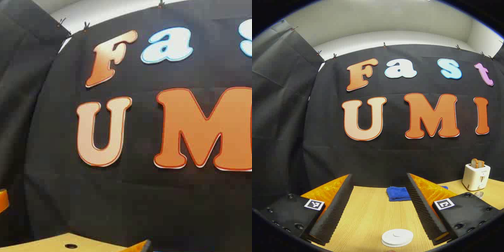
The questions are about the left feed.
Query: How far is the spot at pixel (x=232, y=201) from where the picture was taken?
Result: 51.1 centimeters
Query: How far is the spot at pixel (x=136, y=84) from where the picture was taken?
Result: 82.9 centimeters
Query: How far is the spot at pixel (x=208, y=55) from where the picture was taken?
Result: 71.4 centimeters
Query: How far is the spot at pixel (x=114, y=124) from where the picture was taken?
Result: 80.4 centimeters
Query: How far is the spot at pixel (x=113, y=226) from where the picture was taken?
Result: 70.3 centimeters
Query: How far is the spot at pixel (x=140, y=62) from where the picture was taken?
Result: 87.2 centimeters
